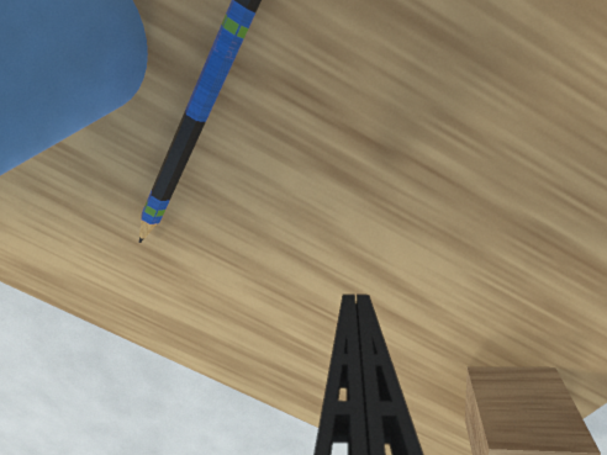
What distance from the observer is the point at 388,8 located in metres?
0.126

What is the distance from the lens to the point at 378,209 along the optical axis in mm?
163

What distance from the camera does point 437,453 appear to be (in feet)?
0.775

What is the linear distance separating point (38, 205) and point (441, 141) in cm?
19.6

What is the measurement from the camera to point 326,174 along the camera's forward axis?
160 millimetres

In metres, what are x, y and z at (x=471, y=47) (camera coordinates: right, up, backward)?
(0.061, 0.065, -0.127)

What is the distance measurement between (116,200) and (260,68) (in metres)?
0.098

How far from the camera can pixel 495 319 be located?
18.1cm

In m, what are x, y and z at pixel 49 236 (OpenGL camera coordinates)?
(-0.132, -0.004, -0.204)

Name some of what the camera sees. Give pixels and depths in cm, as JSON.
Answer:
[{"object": "cup", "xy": [20, 47], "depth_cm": 8.7}, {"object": "pencil", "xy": [216, 67], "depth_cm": 13.8}, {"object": "block", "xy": [528, 438], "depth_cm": 16.1}]

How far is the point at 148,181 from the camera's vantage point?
0.583 feet

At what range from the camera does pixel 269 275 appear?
19.2 cm

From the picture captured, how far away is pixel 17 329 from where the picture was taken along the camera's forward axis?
0.248 m

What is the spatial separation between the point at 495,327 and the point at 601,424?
9.6 centimetres
